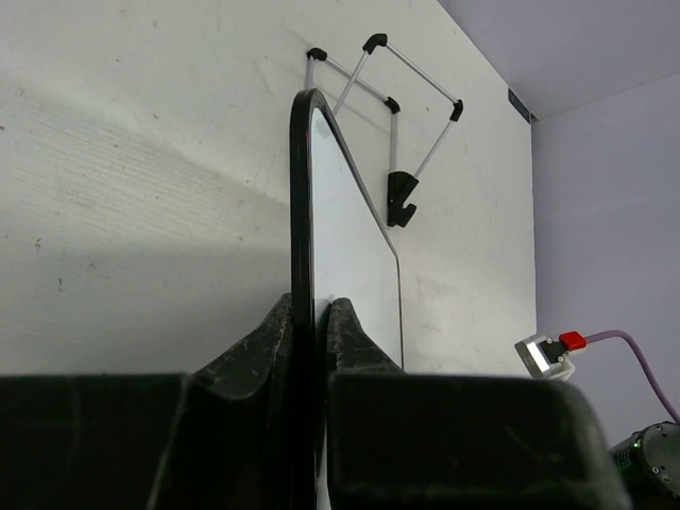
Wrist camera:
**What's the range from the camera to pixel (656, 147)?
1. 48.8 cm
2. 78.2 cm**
2

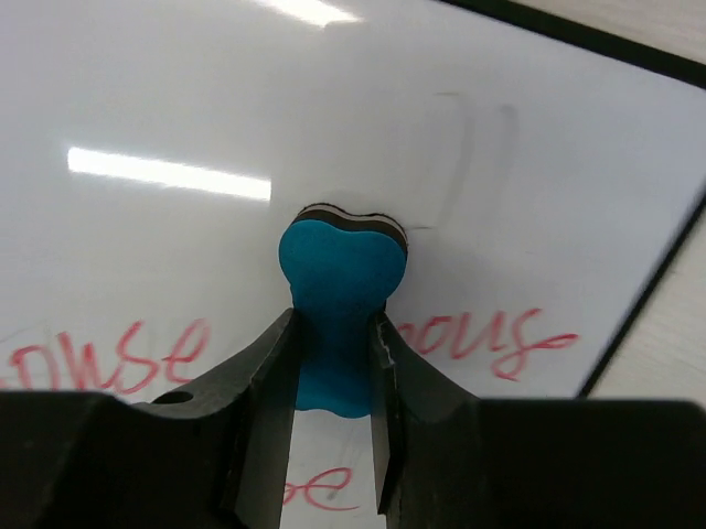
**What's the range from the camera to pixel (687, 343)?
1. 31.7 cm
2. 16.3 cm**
2

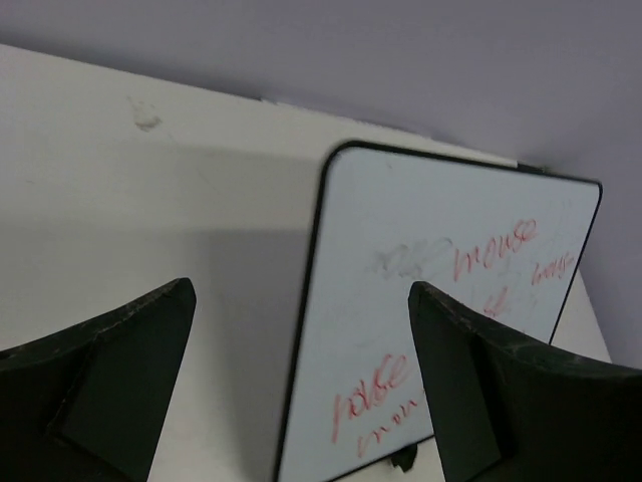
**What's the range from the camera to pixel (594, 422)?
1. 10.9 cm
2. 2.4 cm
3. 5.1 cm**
3

